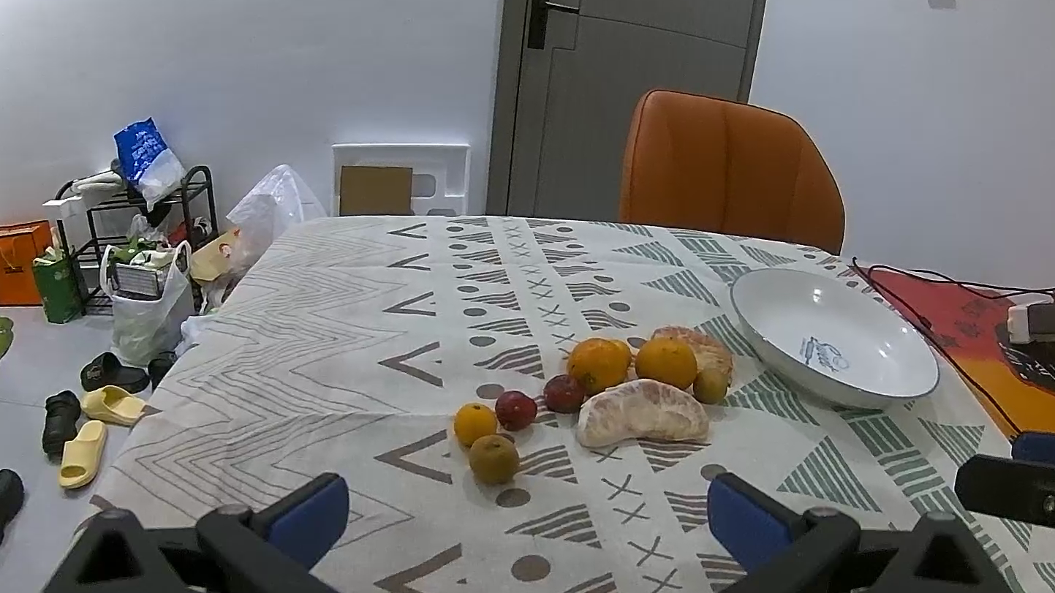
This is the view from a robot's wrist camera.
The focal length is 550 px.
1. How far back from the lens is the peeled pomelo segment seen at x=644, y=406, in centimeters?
34.0 cm
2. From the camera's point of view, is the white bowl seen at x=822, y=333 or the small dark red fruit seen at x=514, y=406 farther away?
the white bowl
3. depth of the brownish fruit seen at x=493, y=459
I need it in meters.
0.286 m
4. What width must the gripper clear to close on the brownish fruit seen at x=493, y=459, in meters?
0.026 m
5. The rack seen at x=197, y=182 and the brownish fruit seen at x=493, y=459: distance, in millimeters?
1834 mm
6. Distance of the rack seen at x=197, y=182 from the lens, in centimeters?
157.3 cm
